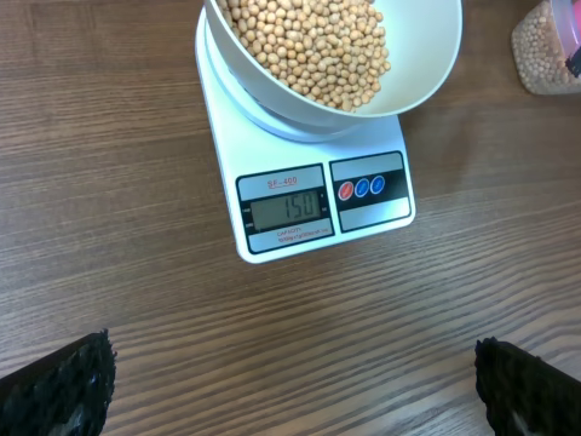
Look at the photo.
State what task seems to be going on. Someone or something appears to be weighing beans on a kitchen scale.
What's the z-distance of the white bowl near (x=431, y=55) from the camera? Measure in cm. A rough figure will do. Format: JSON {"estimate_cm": 26}
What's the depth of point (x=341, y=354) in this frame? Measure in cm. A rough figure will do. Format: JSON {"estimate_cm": 30}
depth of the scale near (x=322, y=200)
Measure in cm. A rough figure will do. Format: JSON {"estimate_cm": 29}
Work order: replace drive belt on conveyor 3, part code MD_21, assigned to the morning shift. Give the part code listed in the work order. MD_21
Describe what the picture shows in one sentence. A white bowl of round, pale beans sits on a white digital kitchen scale on a wooden surface, with a clear container of similar beans at the upper right and dark gripper fingers at the lower edges.
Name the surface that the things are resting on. A brown wood-grain tabletop
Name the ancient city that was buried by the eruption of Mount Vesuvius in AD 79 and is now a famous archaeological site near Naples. The city was Pompeii.
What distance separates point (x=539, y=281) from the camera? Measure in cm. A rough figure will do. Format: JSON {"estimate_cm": 38}
